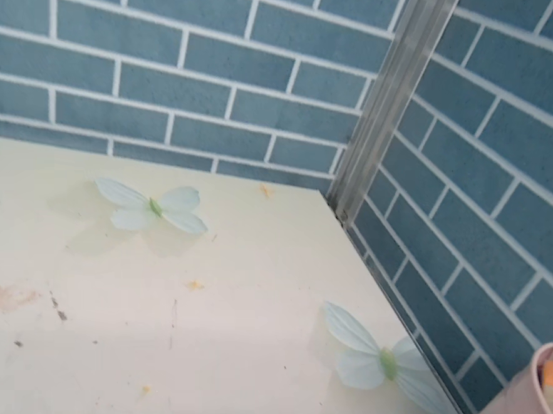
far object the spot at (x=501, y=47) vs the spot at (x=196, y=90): The spot at (x=196, y=90)
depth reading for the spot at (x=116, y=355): 25 cm
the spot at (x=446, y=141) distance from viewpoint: 46 cm
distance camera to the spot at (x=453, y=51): 47 cm
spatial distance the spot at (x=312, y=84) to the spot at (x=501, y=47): 19 cm
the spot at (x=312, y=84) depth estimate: 53 cm
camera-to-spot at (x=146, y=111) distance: 48 cm
